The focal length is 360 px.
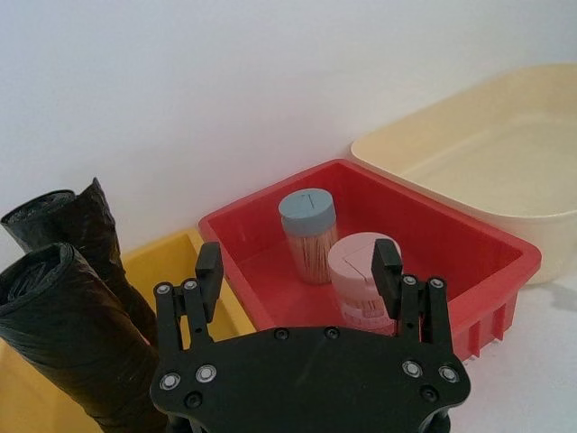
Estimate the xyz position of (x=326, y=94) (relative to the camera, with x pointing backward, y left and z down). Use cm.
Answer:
(-41.4, -4.6, -14.4)

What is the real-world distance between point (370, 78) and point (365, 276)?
298mm

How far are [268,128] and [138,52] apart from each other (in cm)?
14.7

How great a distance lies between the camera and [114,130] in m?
0.318

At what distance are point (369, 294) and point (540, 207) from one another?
28.3cm

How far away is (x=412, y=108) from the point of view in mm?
485

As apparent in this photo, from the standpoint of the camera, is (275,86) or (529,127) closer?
(275,86)

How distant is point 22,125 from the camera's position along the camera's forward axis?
0.281 m

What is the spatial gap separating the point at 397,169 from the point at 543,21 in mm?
328

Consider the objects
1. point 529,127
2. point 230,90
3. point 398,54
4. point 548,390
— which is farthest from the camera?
point 529,127

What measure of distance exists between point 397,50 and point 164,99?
0.288m

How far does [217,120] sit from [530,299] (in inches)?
12.90

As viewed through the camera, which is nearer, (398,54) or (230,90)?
(230,90)

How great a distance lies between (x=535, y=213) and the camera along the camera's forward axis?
15.06 inches

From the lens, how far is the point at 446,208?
0.291m

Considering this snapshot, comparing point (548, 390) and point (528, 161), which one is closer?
point (548, 390)

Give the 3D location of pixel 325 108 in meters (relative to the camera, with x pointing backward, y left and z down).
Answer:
(-0.421, -0.044, -0.129)

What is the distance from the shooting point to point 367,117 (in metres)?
0.455

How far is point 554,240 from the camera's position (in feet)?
0.868

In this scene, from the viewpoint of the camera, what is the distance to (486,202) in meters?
0.415

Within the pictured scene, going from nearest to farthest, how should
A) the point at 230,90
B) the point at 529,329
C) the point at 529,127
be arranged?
the point at 529,329 → the point at 230,90 → the point at 529,127

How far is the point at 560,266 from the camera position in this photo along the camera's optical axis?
0.953 ft

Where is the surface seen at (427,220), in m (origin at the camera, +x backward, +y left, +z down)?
(-0.305, -0.121, 0.003)
